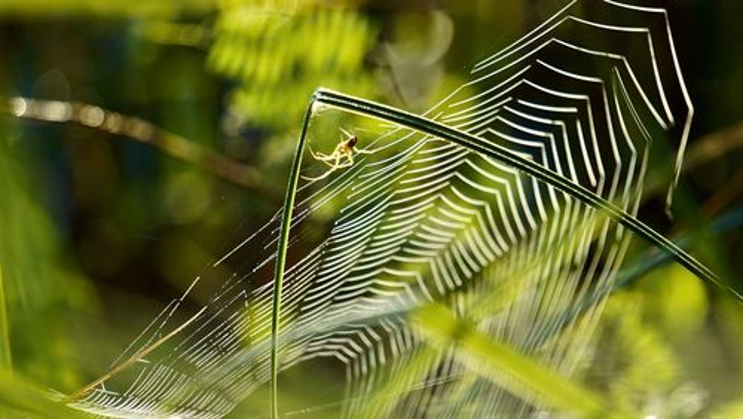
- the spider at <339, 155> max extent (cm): 1.8
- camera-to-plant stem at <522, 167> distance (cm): 40.1
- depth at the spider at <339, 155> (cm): 53.5
